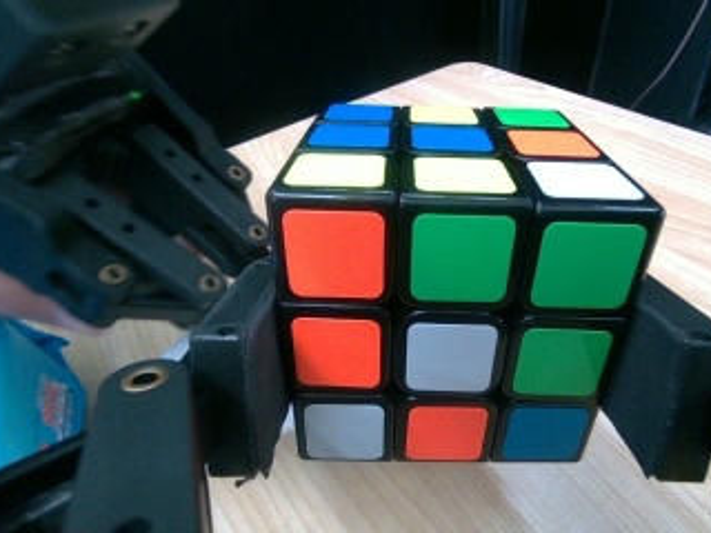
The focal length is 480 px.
Operator: Who's farther from the camera here, point column 703, row 52 or point column 92, row 338?
Robot: Point column 703, row 52
Operator: Depth-wise, which is further back, point column 389, row 496 or point column 203, row 387?
Robot: Point column 389, row 496
Operator: depth from camera for point column 481, row 376
Roughly is fine. Spell it out.
Robot: Eighty-two millimetres
Operator: How far off is point column 427, row 136 from whoever took this picture? Roughly is fine. Spell it out.
Robot: Eighty-seven millimetres
Operator: Would you say point column 258, row 411 sits under 30 millimetres away from the camera? Yes or no?
Robot: No
Operator: Q: distance between point column 258, row 411 and point column 427, row 136? Roughly is fine. Spell it out.
Robot: Fifty-four millimetres
